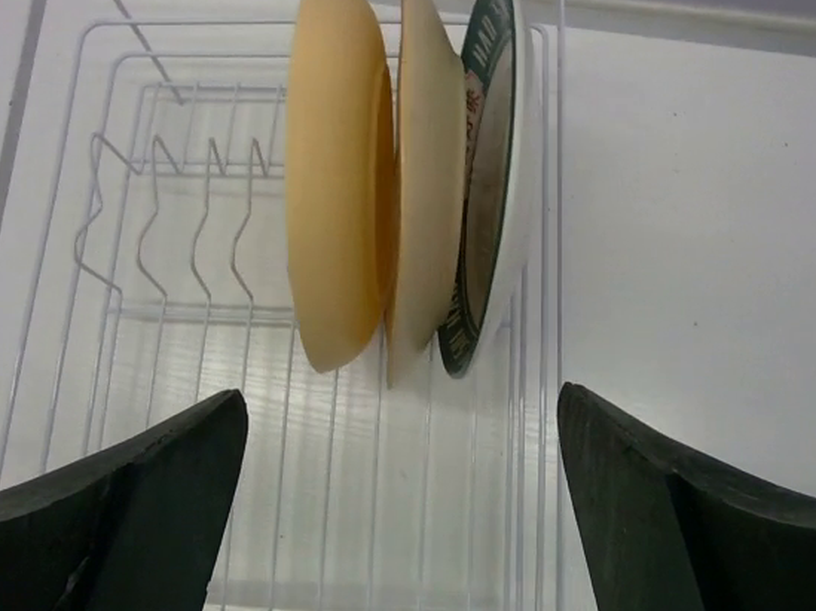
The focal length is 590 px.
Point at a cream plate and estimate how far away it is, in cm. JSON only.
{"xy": [427, 186], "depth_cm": 21.1}
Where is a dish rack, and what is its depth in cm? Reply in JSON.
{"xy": [168, 350], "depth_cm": 40.8}
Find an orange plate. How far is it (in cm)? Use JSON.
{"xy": [338, 186], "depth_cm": 21.4}
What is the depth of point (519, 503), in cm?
37.4
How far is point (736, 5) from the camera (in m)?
0.44
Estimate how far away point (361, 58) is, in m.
0.22
